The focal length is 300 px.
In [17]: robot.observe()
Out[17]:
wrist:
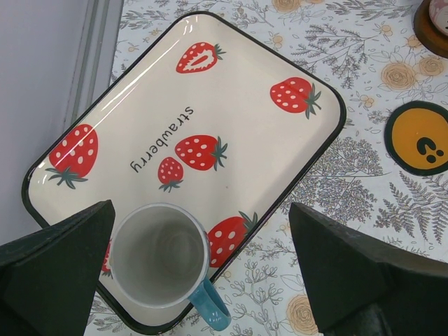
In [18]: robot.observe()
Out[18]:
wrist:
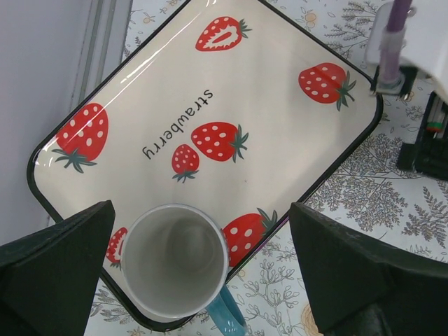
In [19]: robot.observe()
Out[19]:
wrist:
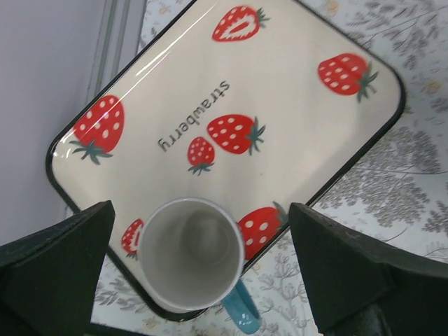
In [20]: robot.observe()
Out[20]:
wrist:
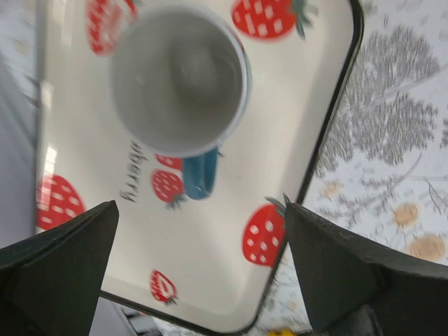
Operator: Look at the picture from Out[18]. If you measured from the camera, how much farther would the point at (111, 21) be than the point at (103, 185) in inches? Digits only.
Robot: 2.5
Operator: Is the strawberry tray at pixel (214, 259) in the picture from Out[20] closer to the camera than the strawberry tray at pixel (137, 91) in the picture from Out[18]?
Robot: yes
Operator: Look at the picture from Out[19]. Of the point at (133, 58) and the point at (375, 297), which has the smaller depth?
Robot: point at (375, 297)
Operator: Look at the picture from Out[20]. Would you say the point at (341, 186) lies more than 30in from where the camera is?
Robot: no
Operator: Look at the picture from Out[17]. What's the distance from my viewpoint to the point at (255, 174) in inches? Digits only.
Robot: 14.1
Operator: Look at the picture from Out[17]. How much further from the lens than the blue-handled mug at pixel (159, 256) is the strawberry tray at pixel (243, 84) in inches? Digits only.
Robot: 2.6
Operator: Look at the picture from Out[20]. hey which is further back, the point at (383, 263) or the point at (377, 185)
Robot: point at (377, 185)
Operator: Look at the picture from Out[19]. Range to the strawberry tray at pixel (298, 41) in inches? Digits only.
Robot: 13.8
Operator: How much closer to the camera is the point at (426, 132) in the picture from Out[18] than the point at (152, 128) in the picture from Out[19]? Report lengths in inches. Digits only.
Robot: 5.3
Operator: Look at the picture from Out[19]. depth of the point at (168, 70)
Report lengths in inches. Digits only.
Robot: 14.4
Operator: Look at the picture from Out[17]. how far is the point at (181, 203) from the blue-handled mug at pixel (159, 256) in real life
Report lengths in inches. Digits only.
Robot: 2.6
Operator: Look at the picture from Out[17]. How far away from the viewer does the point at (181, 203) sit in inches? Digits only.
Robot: 13.9
